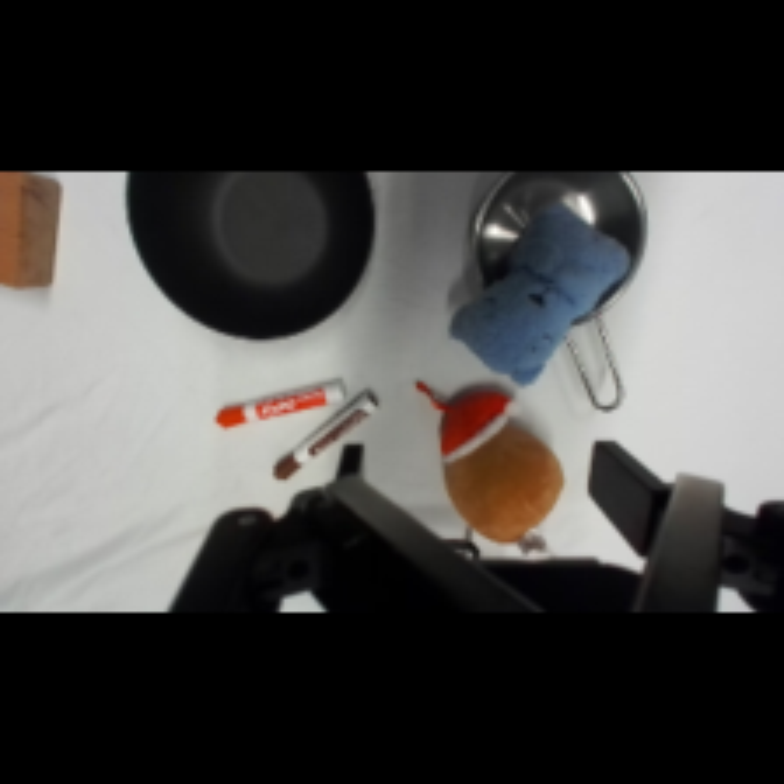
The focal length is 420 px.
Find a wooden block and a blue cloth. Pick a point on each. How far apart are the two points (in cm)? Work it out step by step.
Wooden block: at (29, 201), depth ≈ 32.4 cm
Blue cloth: at (561, 267), depth ≈ 28.8 cm
Gap in the image plane ≈ 39.8 cm
Depth gap = 32.4 - 28.8 = 3.6 cm
Total distance = √(gap in the image plane² + depth gap²) = √(39.8² + 3.6²) = 40.0 cm
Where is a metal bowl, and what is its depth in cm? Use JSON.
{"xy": [610, 201], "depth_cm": 33.5}
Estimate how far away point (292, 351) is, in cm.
39.1
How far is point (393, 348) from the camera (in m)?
0.392
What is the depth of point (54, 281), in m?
0.369
